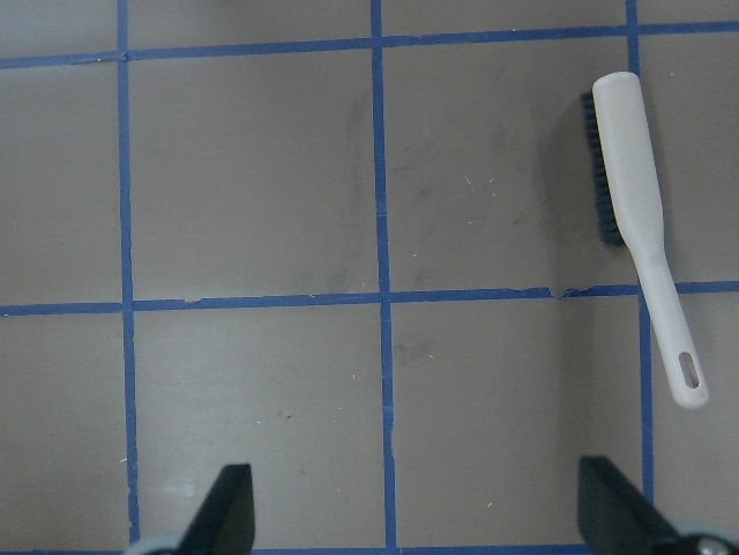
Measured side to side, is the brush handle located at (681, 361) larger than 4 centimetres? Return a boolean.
False
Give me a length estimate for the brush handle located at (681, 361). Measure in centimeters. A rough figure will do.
I'd put the brush handle located at (681, 361) at 12 centimetres.
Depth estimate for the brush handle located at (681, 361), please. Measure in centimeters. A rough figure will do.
Around 41 centimetres.
